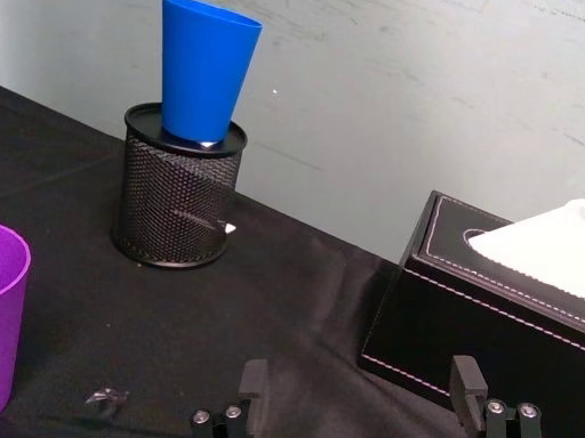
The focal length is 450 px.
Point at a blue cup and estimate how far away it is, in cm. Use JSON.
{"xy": [209, 41], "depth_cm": 26.6}
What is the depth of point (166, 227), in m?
0.32
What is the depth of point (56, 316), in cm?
26.6
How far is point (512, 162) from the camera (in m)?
0.61
